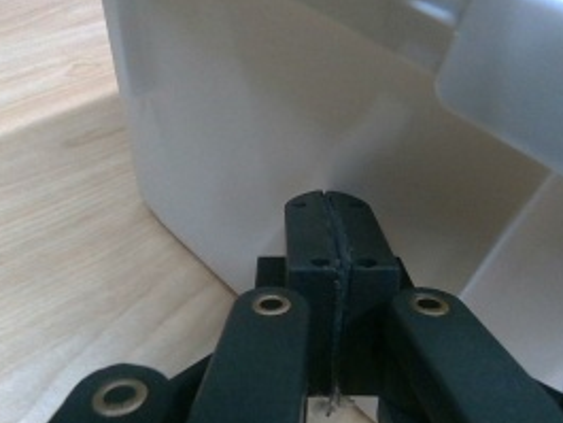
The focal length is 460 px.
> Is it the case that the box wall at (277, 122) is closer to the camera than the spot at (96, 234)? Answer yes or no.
Yes.
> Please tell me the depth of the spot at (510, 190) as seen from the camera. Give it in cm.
It's 7.4 cm away.
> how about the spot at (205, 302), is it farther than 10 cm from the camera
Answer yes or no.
Yes.
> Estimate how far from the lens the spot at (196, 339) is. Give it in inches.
It's roughly 6.4 in from the lens.
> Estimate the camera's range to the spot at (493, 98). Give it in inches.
Looks like 2.5 in.
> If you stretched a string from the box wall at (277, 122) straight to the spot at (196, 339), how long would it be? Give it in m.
Around 0.093 m.
